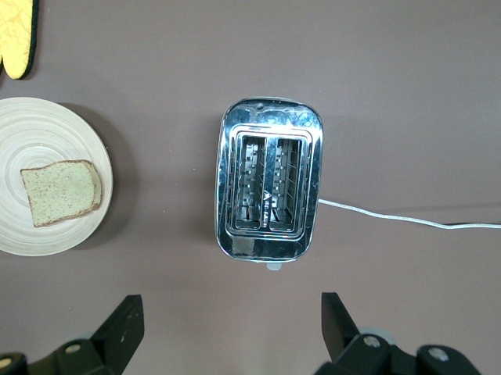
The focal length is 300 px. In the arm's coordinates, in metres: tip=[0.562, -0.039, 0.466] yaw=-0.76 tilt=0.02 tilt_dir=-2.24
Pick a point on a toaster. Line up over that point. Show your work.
Toaster: pixel (270, 137)
Spot straight below the gripper: (242, 200)
Gap right in the picture ≈ 0.041 m
Gap up in the picture ≈ 0.094 m
Picture right, in the arm's axes = (cos(yaw), sin(yaw)) = (cos(-0.76), sin(-0.76)) = (0.725, -0.689)
Picture up, in the arm's axes = (-sin(yaw), cos(yaw)) = (0.689, 0.725)
Move = gap right × picture right + gap up × picture up = 0.041 × (0.725, -0.689) + 0.094 × (0.689, 0.725) = (0.094, 0.040) m
Goal = tip + move = (0.562, -0.039) + (0.094, 0.040) = (0.656, 0.001) m
Length of the move = √(0.094² + 0.040²) = 0.102 m
Lined up before the move (within 0.02 m)? 0.102 ≥ 0.02, so no
